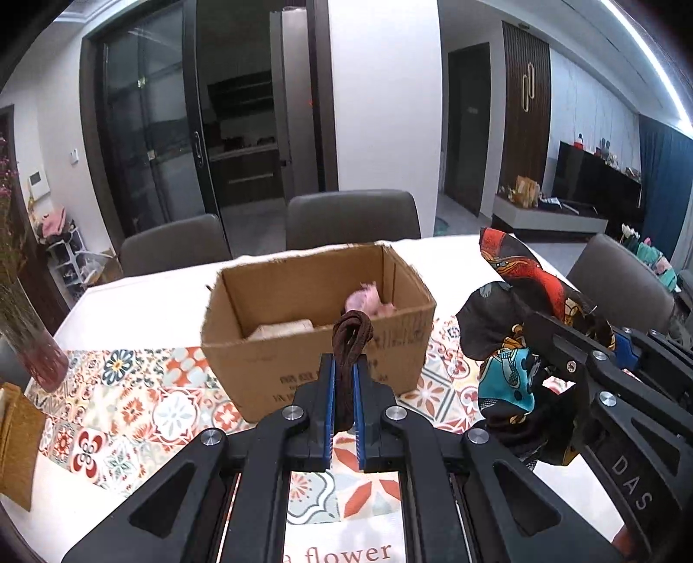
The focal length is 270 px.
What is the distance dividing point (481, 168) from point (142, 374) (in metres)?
3.247

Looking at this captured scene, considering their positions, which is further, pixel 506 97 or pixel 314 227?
pixel 506 97

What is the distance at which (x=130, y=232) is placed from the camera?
1395 mm

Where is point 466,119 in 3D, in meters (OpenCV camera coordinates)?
(1.524, -2.175, 2.521)

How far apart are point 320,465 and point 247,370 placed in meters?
0.197

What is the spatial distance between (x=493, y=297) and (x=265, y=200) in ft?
11.567

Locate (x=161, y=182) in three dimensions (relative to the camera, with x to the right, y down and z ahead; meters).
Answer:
(-1.130, -0.696, 1.264)

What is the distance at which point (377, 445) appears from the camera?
0.068 metres

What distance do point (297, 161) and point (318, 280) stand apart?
4.471 feet

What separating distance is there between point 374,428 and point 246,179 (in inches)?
139.82

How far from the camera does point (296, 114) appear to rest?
4.171ft

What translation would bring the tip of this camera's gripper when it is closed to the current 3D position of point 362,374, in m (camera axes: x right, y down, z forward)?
(0.008, -0.004, -0.031)

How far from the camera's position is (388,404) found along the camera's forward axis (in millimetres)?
85

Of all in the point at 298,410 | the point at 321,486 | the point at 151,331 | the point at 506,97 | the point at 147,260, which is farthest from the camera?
the point at 506,97

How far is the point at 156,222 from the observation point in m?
1.418

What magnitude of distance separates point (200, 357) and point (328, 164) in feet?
3.942

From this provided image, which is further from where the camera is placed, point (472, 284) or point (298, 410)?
point (472, 284)

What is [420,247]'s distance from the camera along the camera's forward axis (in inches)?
26.02

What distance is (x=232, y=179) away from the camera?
299.7 cm

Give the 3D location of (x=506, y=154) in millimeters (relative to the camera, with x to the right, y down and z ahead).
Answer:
(1597, -1373, 1992)

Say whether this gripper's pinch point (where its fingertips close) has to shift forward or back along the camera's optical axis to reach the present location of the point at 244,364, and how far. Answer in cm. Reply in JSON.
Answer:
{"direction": "forward", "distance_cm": 10.6}

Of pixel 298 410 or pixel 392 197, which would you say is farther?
pixel 392 197

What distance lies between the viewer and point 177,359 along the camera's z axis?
0.395 metres

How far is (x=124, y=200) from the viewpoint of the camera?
126.4 centimetres

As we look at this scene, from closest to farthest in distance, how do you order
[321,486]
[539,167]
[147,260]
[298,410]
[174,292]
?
1. [298,410]
2. [321,486]
3. [174,292]
4. [147,260]
5. [539,167]

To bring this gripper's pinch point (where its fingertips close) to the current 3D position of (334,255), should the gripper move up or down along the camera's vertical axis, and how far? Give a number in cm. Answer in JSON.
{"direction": "up", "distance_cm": 8.7}

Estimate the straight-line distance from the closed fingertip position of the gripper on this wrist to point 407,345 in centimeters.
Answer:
15.5
